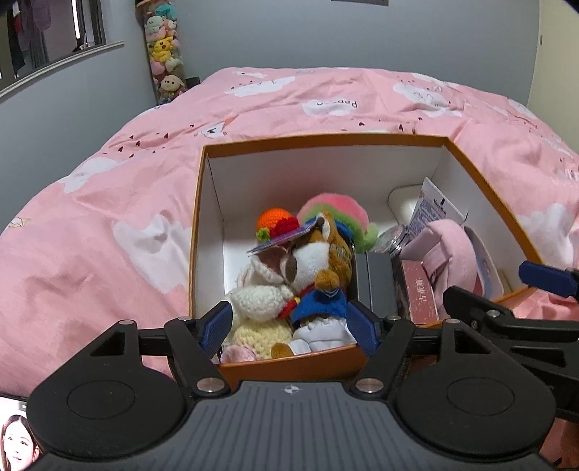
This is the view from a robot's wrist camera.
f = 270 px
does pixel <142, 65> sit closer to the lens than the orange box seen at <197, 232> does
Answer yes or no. No
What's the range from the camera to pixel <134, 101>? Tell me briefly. Looks like 1555 millimetres.
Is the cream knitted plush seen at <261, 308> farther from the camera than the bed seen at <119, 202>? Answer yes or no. No
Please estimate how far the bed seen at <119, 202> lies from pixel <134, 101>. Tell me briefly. Roughly 1828 millimetres.
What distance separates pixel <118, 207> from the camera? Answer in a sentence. Pixel <118, 207> sits about 317 millimetres away.
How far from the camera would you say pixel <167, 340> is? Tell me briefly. Maybe 85 millimetres.
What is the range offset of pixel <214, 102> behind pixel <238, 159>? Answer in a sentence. My estimate is 407 millimetres.
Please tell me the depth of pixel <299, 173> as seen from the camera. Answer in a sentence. That's 303 millimetres.
